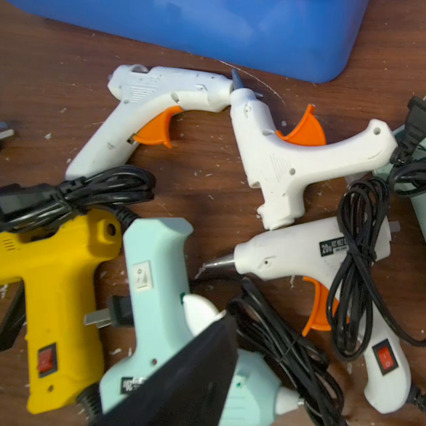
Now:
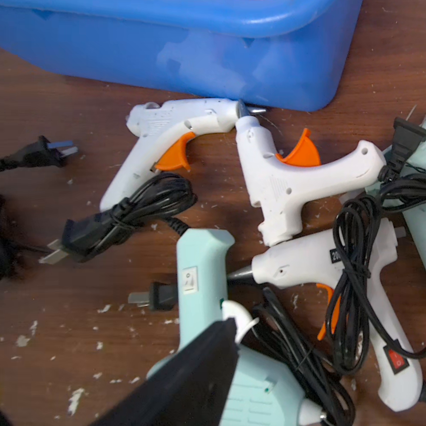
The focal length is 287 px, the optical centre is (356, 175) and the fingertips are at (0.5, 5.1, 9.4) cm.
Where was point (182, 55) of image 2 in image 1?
[182, 1]
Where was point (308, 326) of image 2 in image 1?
[295, 316]
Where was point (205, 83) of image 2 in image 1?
[206, 40]
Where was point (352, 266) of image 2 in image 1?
[358, 248]
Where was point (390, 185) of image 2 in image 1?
[405, 167]
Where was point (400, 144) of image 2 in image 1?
[414, 125]
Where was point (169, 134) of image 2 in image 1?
[153, 105]
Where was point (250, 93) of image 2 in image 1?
[254, 56]
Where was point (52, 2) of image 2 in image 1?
out of view
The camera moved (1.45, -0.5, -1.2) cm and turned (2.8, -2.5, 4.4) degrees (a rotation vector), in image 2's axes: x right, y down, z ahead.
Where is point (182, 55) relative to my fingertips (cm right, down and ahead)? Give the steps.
Same point in image 1: (182, 1)
Lens distortion: small, but non-square pixels can throw off triangulation
Estimated depth ≈ 21.3 cm
Right of the camera ≈ -13.0 cm
Down from the camera ≈ -8.3 cm
Offset = (right, down, depth) − fingertips = (-13.0, -8.3, 21.3) − (0.5, 5.1, 9.4) = (-13.5, -13.4, 11.9) cm
If I closed now, would that point be between the fingertips? no
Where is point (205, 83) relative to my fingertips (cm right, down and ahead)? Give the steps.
Same point in image 1: (206, 40)
Lens distortion: small, but non-square pixels can throw off triangulation
Estimated depth ≈ 24.7 cm
Right of the camera ≈ -13.0 cm
Down from the camera ≈ -7.4 cm
Offset = (right, down, depth) − fingertips = (-13.0, -7.4, 24.7) − (0.5, 5.1, 9.4) = (-13.5, -12.5, 15.3) cm
If I closed now, would that point be between the fingertips? no
